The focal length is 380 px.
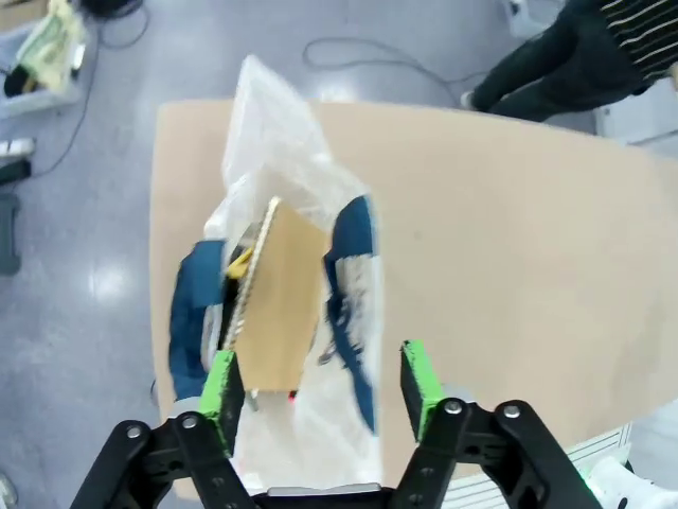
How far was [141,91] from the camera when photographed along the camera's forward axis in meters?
1.296

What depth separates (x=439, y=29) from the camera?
1446mm

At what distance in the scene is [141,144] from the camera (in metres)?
1.304

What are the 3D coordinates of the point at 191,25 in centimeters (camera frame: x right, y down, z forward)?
(-61.5, -97.4, 131.2)

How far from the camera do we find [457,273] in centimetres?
54.4

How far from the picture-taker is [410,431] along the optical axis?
539mm

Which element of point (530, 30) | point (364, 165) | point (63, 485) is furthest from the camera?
point (530, 30)

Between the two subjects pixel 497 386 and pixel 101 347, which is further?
pixel 101 347

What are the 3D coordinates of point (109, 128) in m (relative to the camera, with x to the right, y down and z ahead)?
(-0.915, -0.523, 1.283)

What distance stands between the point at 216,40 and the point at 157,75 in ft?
0.912

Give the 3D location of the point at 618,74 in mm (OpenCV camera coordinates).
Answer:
(679, -450, 678)

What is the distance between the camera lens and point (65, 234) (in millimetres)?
1271

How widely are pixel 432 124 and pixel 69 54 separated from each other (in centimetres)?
146.3

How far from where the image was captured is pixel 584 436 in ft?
1.936

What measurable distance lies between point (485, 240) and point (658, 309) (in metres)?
0.483

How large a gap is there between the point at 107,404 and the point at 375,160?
1457 mm

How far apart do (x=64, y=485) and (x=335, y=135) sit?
6.385ft

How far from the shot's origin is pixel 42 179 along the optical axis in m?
1.250

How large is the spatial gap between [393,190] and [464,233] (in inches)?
4.89

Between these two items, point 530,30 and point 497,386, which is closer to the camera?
point 497,386

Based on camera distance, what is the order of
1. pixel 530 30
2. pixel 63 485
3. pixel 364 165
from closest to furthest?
pixel 364 165 → pixel 63 485 → pixel 530 30

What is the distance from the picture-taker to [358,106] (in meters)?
0.520

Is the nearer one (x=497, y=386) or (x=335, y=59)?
(x=497, y=386)
